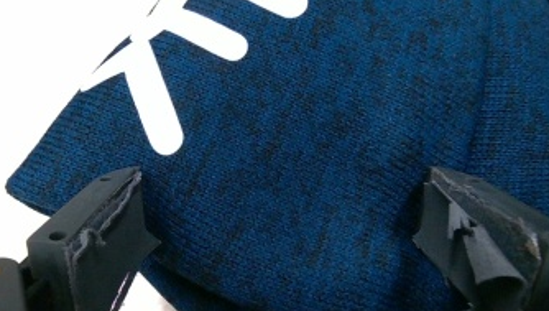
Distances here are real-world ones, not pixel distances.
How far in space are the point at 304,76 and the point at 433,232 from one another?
0.065 m

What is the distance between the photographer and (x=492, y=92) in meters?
0.130

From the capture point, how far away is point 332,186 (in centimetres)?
12.1

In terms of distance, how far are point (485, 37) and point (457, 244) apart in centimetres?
8.9

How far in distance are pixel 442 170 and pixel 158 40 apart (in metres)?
0.102

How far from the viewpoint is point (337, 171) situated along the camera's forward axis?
12.2 centimetres

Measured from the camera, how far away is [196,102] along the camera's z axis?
0.396ft

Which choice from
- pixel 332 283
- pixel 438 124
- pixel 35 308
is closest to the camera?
pixel 35 308

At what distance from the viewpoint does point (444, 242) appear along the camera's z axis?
0.089 metres

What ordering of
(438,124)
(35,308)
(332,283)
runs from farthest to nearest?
(438,124), (332,283), (35,308)

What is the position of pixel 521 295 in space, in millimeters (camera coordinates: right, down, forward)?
(45, 26, 67)

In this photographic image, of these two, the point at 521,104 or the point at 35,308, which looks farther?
the point at 521,104

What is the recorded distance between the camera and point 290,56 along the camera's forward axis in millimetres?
128

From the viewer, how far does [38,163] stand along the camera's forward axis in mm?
97

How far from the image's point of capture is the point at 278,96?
0.124m

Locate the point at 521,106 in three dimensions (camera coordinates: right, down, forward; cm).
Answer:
(8.0, -1.6, 12.1)

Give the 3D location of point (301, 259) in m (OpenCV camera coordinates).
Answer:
(0.008, 0.031, 0.107)

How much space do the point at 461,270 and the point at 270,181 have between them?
0.195 feet

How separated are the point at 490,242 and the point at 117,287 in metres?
0.080

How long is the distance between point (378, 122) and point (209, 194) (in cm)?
6.1

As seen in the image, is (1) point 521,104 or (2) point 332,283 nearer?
(2) point 332,283

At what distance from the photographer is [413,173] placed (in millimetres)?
104
